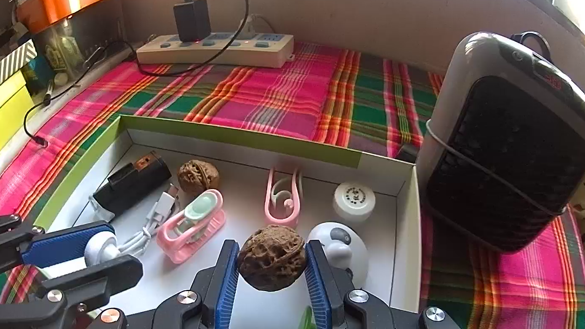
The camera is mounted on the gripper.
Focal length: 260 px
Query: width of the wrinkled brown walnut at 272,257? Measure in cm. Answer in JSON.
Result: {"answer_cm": 3.0}
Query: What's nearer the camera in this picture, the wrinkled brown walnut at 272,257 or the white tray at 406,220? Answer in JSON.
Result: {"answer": "wrinkled brown walnut"}
